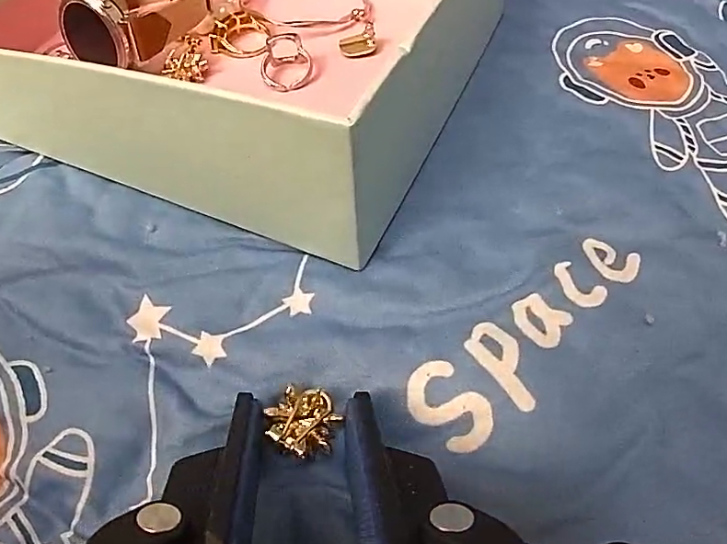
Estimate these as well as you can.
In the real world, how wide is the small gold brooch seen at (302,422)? 16 millimeters
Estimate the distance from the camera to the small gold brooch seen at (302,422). 120 millimeters
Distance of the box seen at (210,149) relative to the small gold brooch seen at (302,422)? 67 millimeters
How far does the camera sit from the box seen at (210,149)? 134 millimeters
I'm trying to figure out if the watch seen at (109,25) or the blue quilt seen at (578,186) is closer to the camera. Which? the blue quilt
